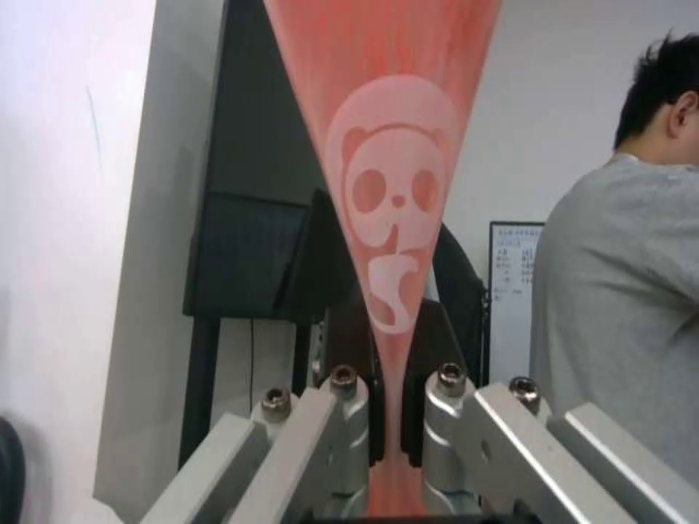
From the viewpoint of this photo, the spot at (587, 28) is 2438 mm away.
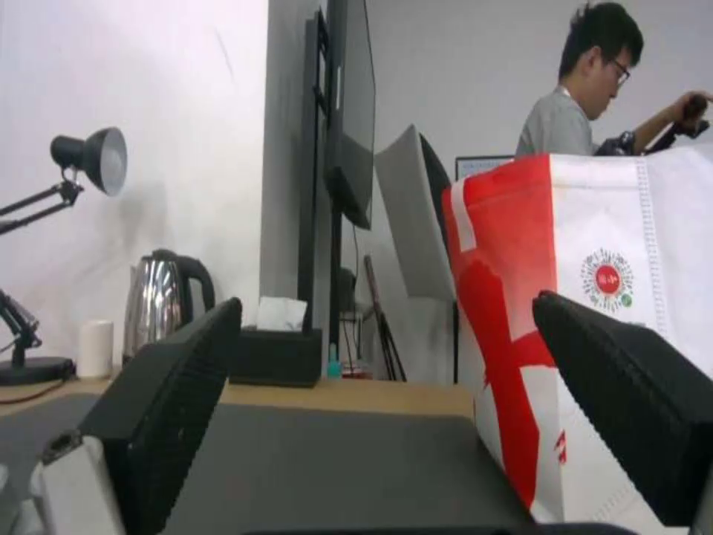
From the viewpoint of this photo, the spot at (217, 66) is 1008 mm away.
